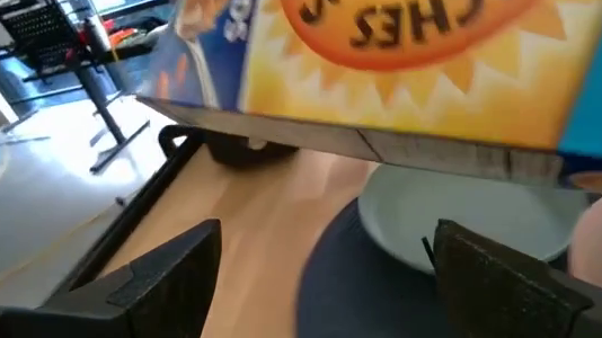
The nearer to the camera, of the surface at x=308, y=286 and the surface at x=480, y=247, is the surface at x=480, y=247.
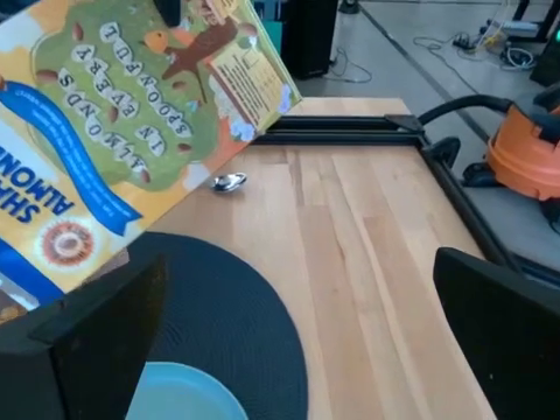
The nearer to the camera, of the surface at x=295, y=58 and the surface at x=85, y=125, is the surface at x=85, y=125.
